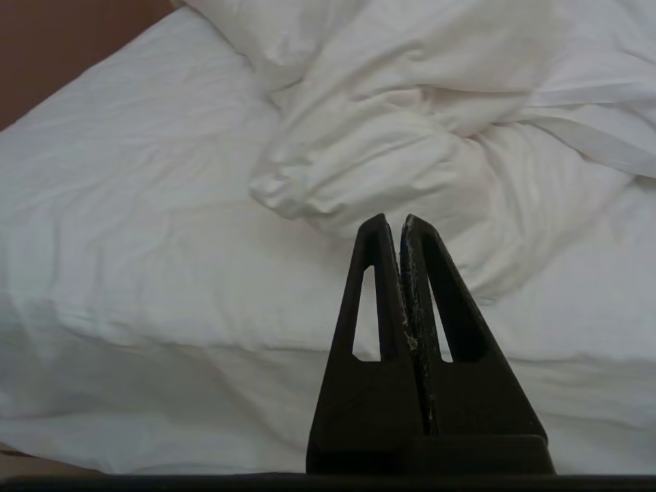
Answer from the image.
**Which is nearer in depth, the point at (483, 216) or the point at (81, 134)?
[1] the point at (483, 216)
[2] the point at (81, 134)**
[1]

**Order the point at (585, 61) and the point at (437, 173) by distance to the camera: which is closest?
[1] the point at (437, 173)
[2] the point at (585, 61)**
[1]

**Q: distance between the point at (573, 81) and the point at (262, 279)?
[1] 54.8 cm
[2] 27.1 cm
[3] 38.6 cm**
[3]

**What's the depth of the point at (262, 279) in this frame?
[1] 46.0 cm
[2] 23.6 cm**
[1]

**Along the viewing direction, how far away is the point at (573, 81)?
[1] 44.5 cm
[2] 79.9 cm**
[1]

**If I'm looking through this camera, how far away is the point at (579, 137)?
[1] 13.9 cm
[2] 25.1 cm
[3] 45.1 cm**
[3]

